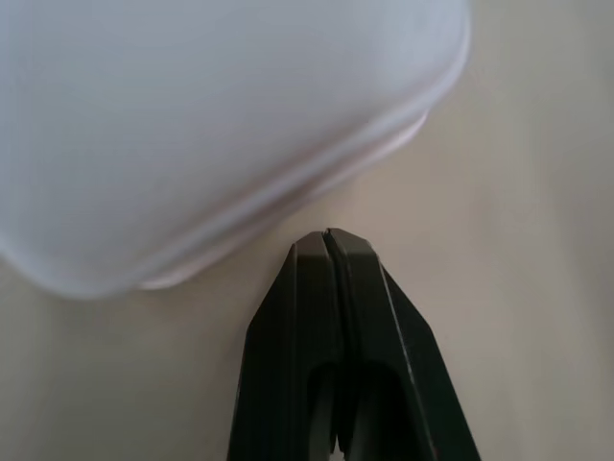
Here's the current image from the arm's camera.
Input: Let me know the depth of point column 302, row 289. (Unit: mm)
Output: 65 mm
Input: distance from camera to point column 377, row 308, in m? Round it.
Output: 0.06 m
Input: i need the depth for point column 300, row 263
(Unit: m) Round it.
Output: 0.07 m
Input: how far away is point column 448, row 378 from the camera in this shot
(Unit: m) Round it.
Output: 0.06 m
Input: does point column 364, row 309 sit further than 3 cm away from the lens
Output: yes
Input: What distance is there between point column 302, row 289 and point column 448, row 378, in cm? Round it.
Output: 3 cm
